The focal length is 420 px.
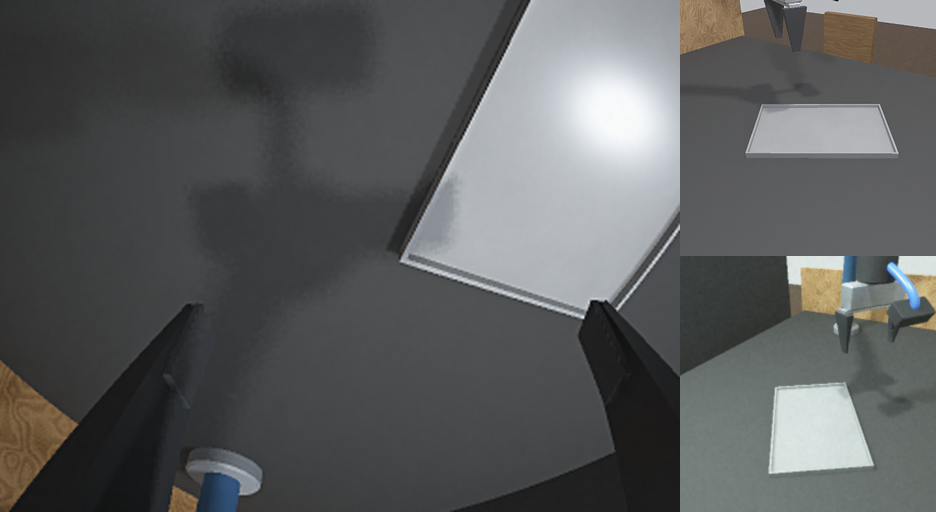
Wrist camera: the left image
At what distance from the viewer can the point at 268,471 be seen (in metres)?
0.445

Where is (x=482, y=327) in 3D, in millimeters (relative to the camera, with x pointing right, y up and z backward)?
(101, -52, -287)

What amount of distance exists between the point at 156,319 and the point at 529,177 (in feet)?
0.930

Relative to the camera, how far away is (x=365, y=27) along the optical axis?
0.181 metres

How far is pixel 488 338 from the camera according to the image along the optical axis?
29.3 centimetres

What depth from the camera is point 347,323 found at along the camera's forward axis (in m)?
0.293

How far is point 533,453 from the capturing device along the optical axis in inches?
15.65

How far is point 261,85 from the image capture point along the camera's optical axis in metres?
0.202

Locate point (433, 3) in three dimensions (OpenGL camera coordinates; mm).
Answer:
(42, 120, -171)

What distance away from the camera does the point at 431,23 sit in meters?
0.177

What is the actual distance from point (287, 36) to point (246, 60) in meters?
0.025

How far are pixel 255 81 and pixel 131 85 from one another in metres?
0.075

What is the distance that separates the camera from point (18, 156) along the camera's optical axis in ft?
0.769

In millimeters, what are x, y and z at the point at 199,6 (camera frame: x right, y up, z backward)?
(-75, 124, -179)

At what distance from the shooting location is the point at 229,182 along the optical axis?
23.6 cm
